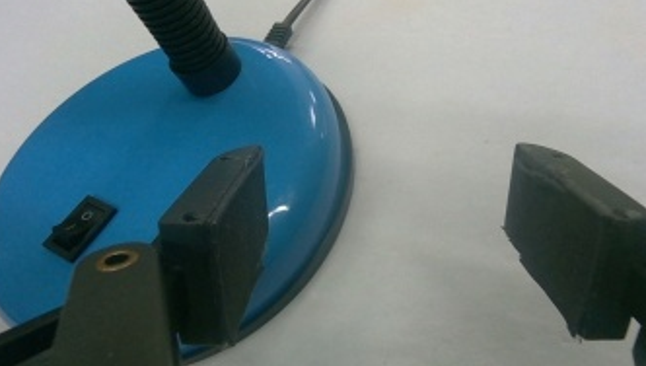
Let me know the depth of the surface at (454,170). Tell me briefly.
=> The surface at (454,170) lies at roughly 5.9 inches from the camera.
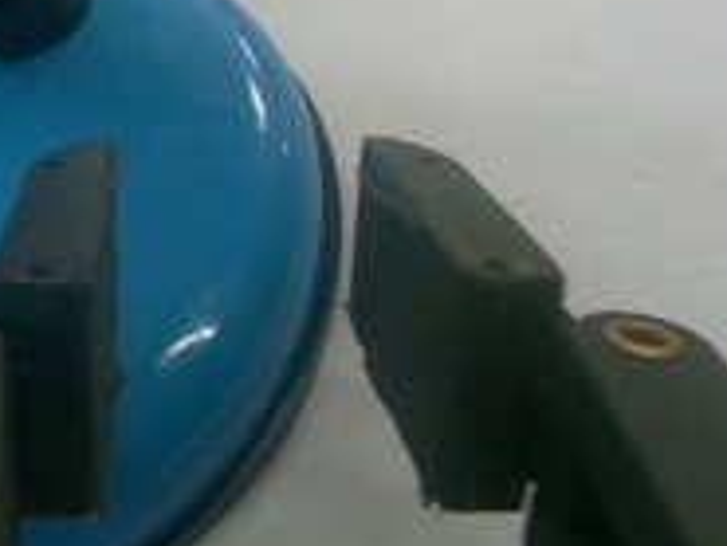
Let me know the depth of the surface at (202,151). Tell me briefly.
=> The surface at (202,151) lies at roughly 5.1 inches from the camera.
